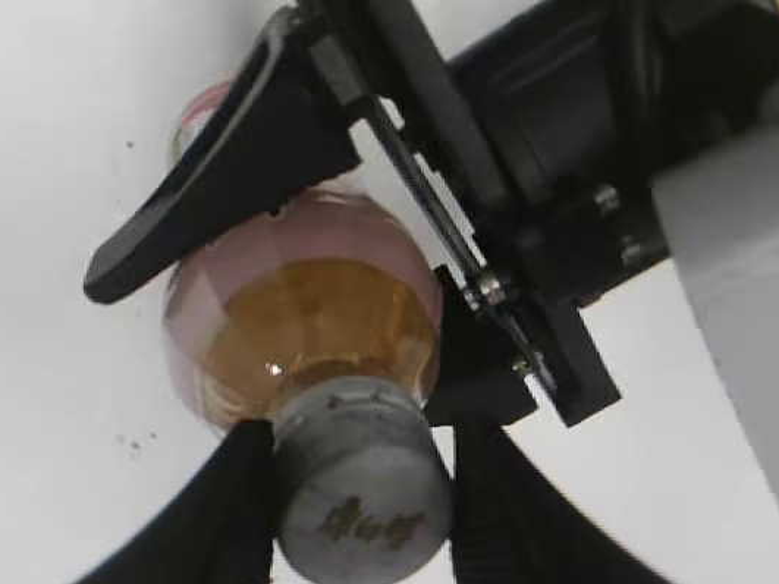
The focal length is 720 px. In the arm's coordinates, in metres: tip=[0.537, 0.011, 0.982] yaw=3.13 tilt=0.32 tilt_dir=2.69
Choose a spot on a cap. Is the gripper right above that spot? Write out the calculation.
Cap: pixel (363, 502)
Where the gripper would land: (366, 476)
Offset right in the image: about -0.004 m
Offset up in the image: about 0.006 m (measured parallel to the ground, though from here the point appears below the landing spot)
Image right, in the arm's axes = (cos(yaw), sin(yaw)) = (cos(3.13), sin(3.13)) = (-1.000, 0.012)
Image up, in the arm's axes = (-sin(yaw), cos(yaw)) = (-0.012, -1.000)
Move = offset right * image right + offset up * image up = -0.004 * (-1.000, 0.012) + 0.006 * (-0.012, -1.000) = (0.004, -0.006) m
Goal = tip + move = (0.537, 0.011) + (0.004, -0.006) = (0.541, 0.005) m
Distance to move = sqrt(0.004^2 + (-0.006)^2) = 0.007 m
Lined up (within 0.02 m)? 0.007 < 0.02, so yes
